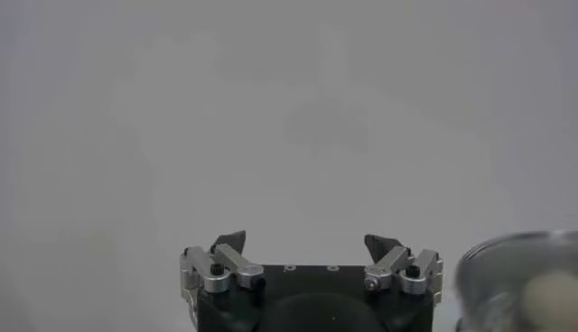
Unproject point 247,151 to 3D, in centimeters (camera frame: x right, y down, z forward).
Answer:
(-6.0, -2.8, 42.7)

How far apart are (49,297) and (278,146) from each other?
1.322 feet

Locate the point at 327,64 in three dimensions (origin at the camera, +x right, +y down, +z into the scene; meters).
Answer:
(0.054, -0.149, 0.418)

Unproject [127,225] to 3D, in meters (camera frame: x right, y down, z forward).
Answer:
(-0.234, 0.078, 0.429)

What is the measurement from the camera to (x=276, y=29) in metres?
0.406

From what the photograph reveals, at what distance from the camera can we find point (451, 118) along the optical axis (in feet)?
1.459

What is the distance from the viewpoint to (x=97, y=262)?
43.3cm

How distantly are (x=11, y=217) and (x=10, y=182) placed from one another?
5.0 centimetres

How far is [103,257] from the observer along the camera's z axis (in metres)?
0.433

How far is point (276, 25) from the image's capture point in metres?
0.405

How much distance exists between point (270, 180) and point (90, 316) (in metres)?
0.339

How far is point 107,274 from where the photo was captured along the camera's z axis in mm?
437

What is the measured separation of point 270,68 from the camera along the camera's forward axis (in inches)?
16.22

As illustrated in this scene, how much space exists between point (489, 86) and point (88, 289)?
0.669 metres

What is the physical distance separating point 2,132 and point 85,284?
9.37 inches

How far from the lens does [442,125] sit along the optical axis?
1.461 ft

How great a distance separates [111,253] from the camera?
0.433 metres

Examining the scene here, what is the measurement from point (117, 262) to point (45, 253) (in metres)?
0.100
